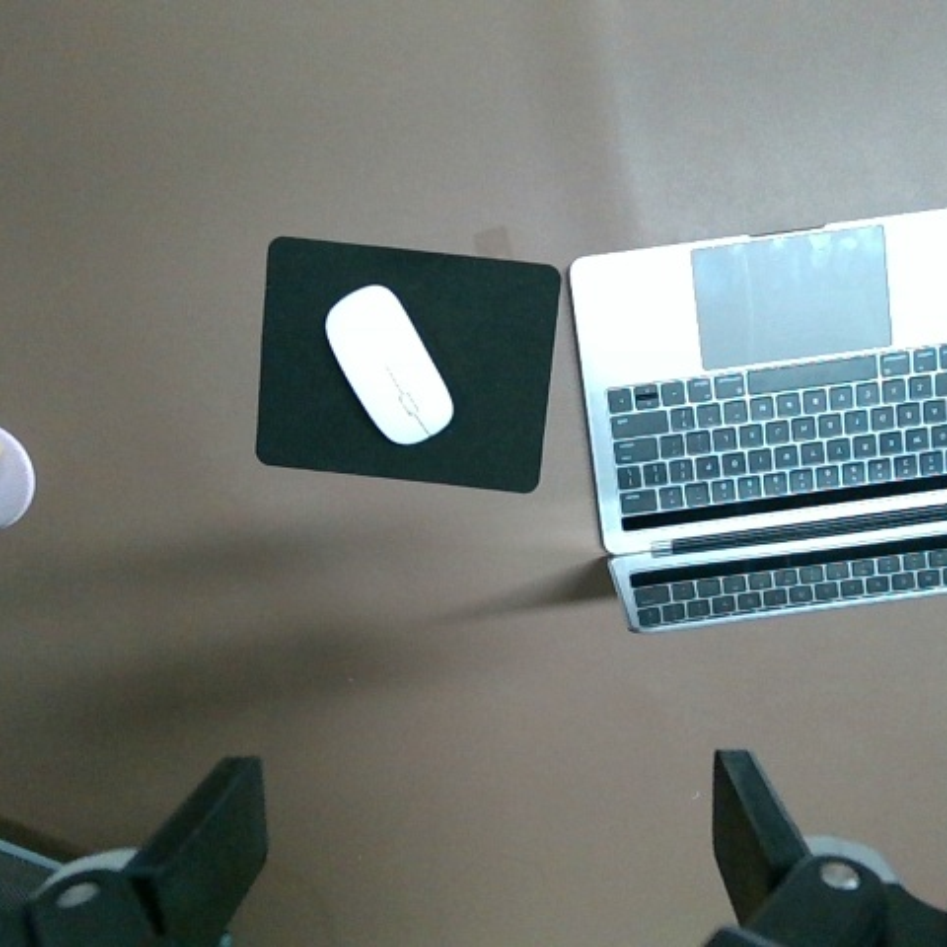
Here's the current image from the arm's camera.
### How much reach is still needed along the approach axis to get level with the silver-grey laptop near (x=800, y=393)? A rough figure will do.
38 cm forward.

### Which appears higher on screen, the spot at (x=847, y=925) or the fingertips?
The fingertips.

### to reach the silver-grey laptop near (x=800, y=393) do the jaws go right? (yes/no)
Yes.

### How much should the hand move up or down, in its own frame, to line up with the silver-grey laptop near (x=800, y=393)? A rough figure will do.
9 cm up.

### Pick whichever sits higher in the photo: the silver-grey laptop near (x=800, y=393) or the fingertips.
The silver-grey laptop near (x=800, y=393).

